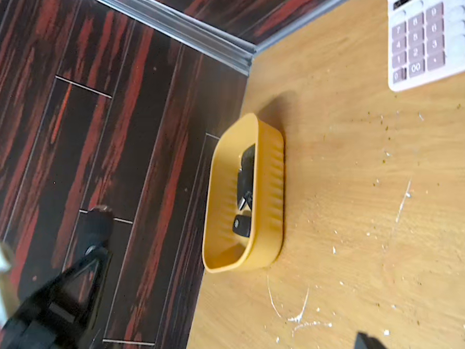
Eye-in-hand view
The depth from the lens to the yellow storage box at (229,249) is 62.0cm.
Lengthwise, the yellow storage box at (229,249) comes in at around 24.0cm.
